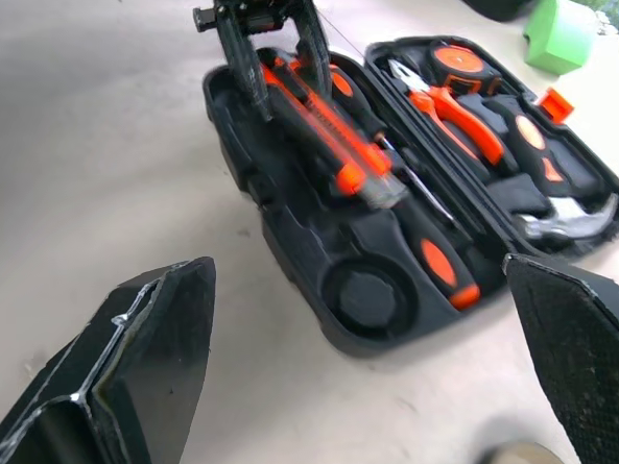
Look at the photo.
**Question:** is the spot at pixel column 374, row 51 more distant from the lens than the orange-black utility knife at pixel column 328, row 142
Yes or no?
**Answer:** Yes.

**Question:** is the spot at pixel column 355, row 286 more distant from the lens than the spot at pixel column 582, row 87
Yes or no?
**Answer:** No.

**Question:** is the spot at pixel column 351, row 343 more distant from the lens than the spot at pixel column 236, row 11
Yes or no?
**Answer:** No.

